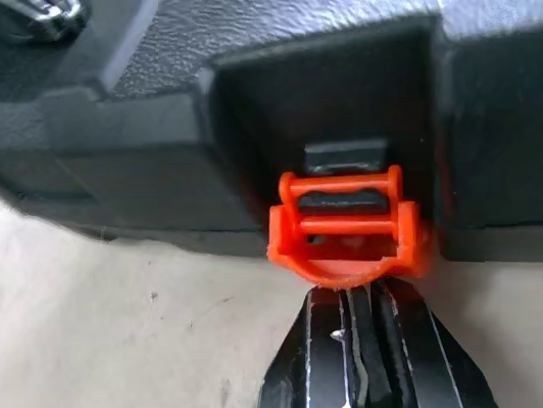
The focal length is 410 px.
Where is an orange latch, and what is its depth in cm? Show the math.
Location: (338, 251)
Opposite edges: (344, 176), (351, 286)
Apparent span = √((351 − 344)² + (286 − 176)²) = 110 px
True span ≈ 2.0 cm
Depth = focal length × true span ÷ apparent span = 410 × 2.0 ÷ 110 = 7.5 cm
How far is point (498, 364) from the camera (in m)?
0.087
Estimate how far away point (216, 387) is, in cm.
11.7
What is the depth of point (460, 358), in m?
0.066
